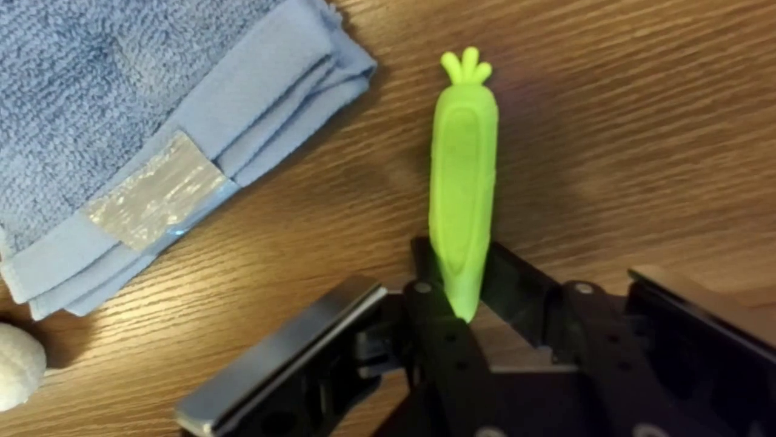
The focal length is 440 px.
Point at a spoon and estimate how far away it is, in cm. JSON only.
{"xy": [463, 176], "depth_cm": 14.1}
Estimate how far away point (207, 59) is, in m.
0.140
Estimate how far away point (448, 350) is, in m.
0.091
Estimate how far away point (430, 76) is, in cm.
14.4
